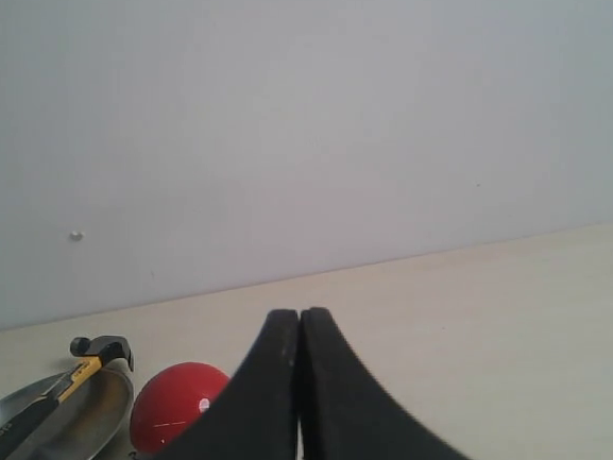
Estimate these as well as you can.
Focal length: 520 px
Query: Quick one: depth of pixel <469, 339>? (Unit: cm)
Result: 50.6 centimetres
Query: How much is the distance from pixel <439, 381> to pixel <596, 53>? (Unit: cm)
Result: 38.9 centimetres
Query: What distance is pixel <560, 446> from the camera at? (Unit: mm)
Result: 376 millimetres
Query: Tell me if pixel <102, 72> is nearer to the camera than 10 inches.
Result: No
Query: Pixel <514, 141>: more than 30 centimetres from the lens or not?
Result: Yes
